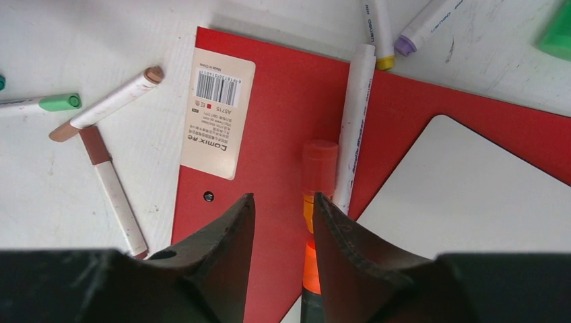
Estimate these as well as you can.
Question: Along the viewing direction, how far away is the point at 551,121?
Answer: 15.4 cm

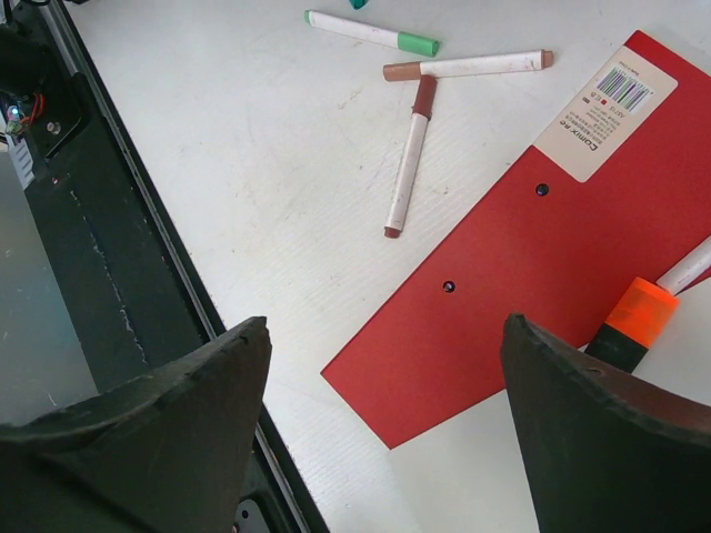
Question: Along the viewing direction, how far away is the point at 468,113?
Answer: 34.1 cm

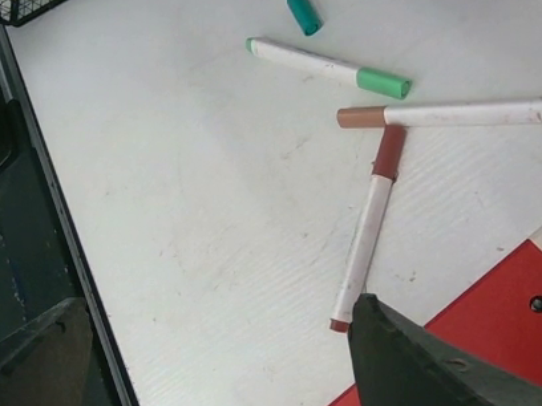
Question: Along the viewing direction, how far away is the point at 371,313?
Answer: 12.9 cm

